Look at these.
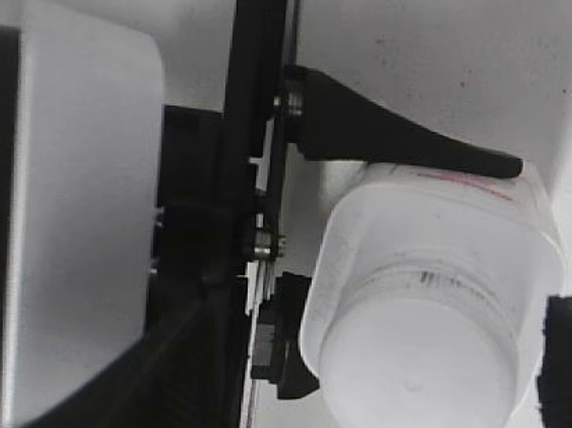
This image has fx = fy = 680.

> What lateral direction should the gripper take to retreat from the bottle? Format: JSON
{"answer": "left"}
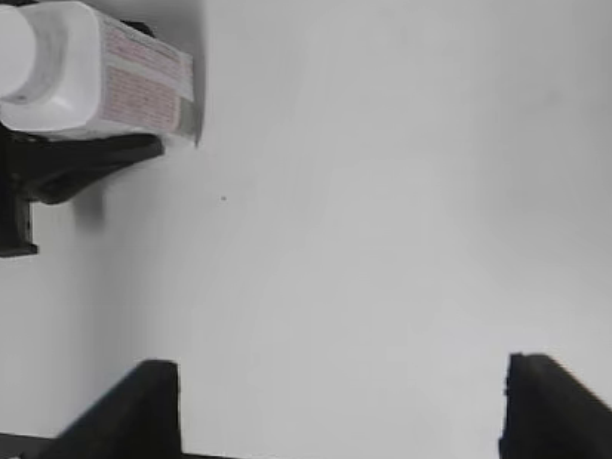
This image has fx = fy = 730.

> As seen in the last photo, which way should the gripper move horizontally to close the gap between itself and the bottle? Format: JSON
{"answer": "left"}
